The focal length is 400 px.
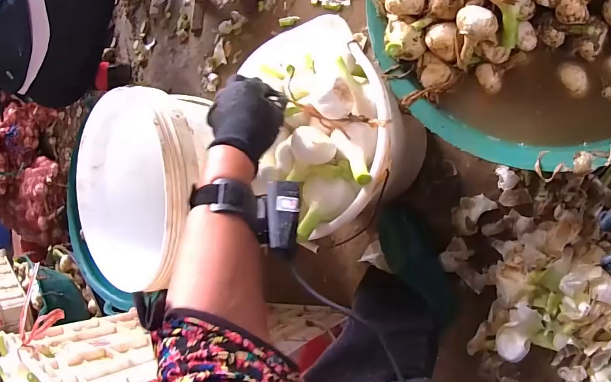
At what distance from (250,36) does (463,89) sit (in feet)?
1.931

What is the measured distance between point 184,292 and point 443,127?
0.374 metres

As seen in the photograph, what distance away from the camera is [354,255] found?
0.776 m

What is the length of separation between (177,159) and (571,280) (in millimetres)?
585

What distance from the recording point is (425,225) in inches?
26.48

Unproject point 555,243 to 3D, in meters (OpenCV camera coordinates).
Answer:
(0.362, 0.082, 0.506)

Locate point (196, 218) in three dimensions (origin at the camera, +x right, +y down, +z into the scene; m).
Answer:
(-0.100, 0.024, 0.353)

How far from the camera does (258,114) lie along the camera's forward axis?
41.8cm

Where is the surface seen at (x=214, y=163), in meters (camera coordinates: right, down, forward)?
(-0.090, -0.025, 0.386)

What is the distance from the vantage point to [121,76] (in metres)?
1.061

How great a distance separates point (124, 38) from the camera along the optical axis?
49.21 inches

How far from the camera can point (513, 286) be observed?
569 millimetres

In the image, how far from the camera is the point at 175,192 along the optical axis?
50.8 centimetres

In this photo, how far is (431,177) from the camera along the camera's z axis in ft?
2.228

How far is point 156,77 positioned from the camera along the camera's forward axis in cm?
113.8
